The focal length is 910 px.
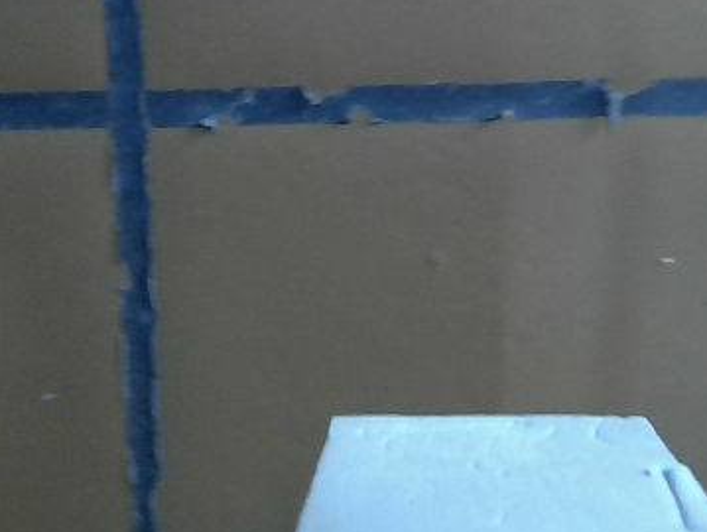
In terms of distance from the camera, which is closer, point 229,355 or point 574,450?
point 574,450

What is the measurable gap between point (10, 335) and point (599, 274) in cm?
15.8

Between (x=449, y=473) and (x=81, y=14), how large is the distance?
17.4 cm

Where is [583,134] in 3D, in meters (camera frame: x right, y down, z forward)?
(0.059, -0.034, 0.230)

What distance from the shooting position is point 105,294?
0.25 meters

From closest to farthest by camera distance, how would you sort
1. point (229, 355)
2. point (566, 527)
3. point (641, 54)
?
point (566, 527) → point (641, 54) → point (229, 355)

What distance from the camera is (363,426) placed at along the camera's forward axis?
13.4cm

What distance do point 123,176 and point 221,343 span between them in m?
0.05

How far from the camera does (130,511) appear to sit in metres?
0.26

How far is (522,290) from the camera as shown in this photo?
0.778 ft

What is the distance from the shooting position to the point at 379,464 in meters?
0.12

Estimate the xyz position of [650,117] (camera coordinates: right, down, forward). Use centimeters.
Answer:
(7.6, -3.8, 22.7)

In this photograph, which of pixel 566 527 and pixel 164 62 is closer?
pixel 566 527

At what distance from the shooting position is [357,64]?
0.768 ft

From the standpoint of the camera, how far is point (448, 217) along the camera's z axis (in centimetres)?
23.7

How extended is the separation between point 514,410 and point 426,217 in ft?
0.18

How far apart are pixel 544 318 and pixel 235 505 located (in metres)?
0.10

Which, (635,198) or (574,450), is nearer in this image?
(574,450)

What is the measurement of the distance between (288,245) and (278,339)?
0.03 meters

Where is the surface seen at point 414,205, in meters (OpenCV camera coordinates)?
(0.016, -0.016, 0.237)

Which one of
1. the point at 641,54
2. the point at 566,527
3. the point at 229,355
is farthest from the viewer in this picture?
the point at 229,355

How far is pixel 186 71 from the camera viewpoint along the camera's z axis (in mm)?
240

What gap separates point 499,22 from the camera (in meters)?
0.23
